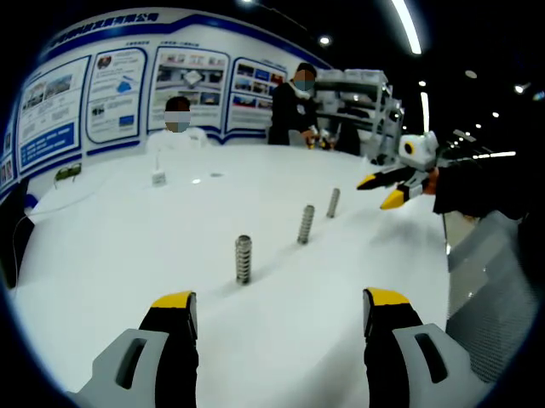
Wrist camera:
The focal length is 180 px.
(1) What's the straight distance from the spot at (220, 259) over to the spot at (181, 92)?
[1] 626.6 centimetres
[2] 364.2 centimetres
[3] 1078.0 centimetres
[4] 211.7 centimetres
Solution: [4]
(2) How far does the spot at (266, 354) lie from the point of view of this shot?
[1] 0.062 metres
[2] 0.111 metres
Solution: [2]
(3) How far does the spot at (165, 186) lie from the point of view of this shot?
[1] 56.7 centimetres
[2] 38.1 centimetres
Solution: [2]
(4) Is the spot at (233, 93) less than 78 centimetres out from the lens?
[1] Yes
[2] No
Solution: [2]
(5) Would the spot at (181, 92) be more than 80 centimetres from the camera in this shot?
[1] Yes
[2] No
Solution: [1]
